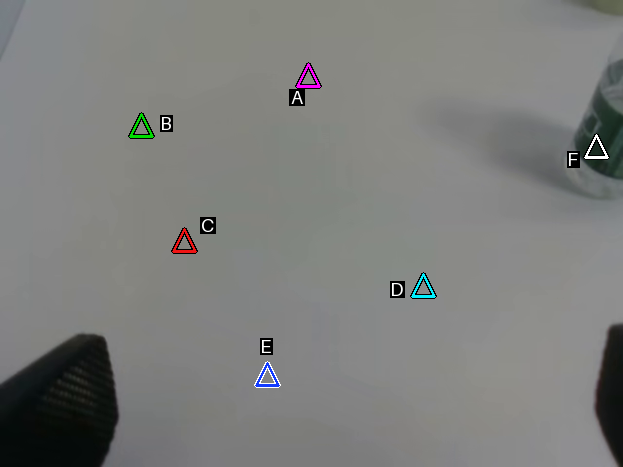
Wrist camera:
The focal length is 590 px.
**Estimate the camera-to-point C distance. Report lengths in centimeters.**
approx. 41.7 cm

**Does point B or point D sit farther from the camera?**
point B

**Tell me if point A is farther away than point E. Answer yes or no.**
yes

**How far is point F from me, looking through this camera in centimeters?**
approx. 37.7 cm

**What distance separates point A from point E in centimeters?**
approx. 28.5 cm

